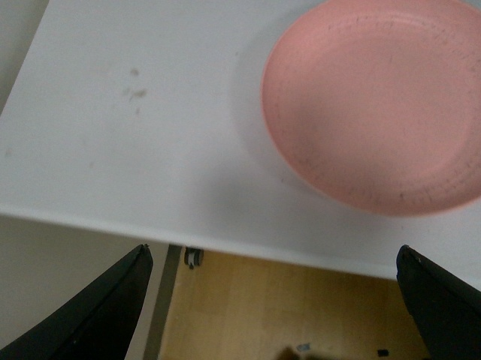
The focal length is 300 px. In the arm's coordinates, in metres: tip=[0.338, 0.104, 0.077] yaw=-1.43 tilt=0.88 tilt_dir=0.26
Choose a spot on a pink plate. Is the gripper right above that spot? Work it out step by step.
Pink plate: at (379, 105)
Where the gripper would land: (277, 288)
Offset right in the picture ≈ 0.100 m
Offset up in the picture ≈ 0.148 m
Picture right, in the arm's axes = (cos(yaw), sin(yaw)) = (cos(-1.43), sin(-1.43)) = (0.140, -0.990)
Picture up, in the arm's axes = (-sin(yaw), cos(yaw)) = (0.990, 0.140)
Move = offset right × picture right + offset up × picture up = 0.100 × (0.140, -0.990) + 0.148 × (0.990, 0.140) = (0.161, -0.078) m
Goal = tip + move = (0.338, 0.104) + (0.161, -0.078) = (0.499, 0.026) m
Length of the move = √(0.161² + (-0.078)²) = 0.179 m
Lined up (within 0.02 m)? 0.179 ≥ 0.02, so no
